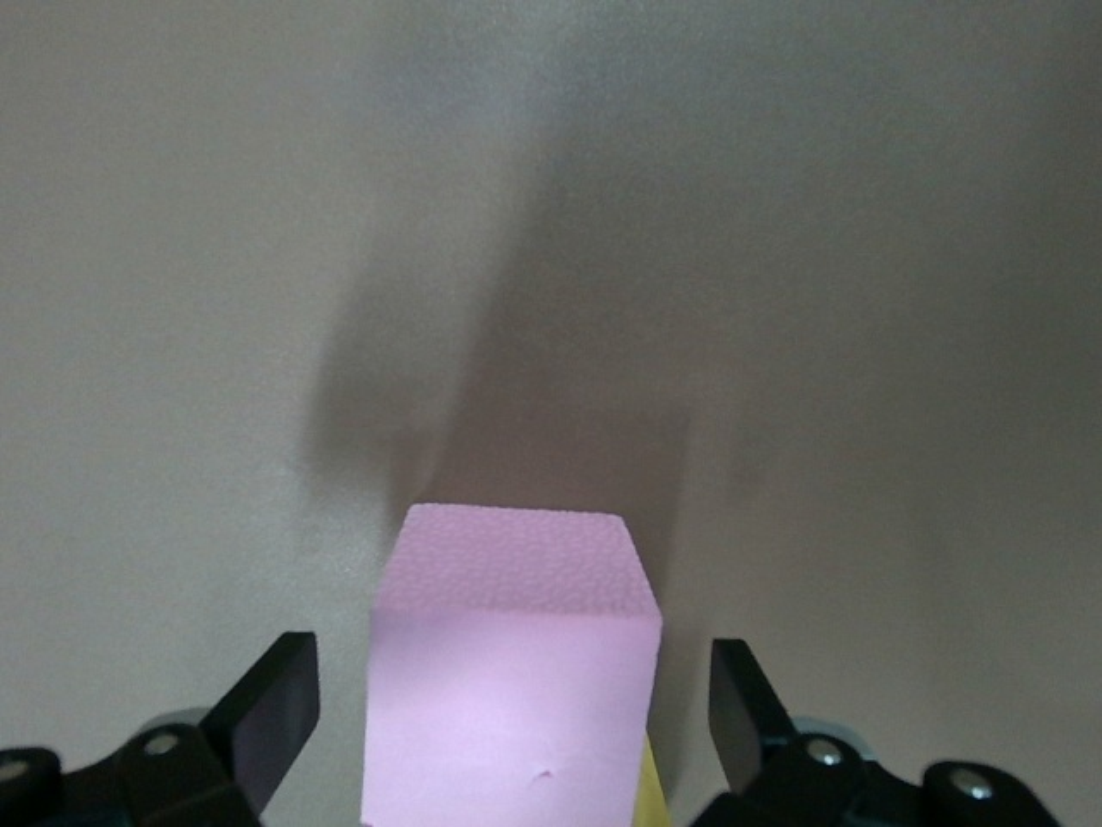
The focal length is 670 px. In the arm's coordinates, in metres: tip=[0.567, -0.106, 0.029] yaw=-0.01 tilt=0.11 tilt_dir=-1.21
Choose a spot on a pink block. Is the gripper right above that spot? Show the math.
Pink block: pixel (515, 655)
Spot straight below the gripper: (514, 673)
Gap right in the picture: about 0.002 m
Gap up in the picture: about 0.020 m
Picture right, in the arm's axes = (cos(yaw), sin(yaw)) = (cos(-0.01), sin(-0.01)) = (1.000, -0.010)
Picture up, in the arm's axes = (-sin(yaw), cos(yaw)) = (0.010, 1.000)
Move = gap right * picture right + gap up * picture up = 0.002 * (1.000, -0.010) + 0.020 * (0.010, 1.000) = (0.002, 0.020) m
Target = tip + move = (0.567, -0.106) + (0.002, 0.020) = (0.569, -0.086) m
Length of the move = sqrt(0.002^2 + 0.020^2) = 0.02010 m
Lined up (within 0.02 m)? 0.02010 >= 0.02, so no
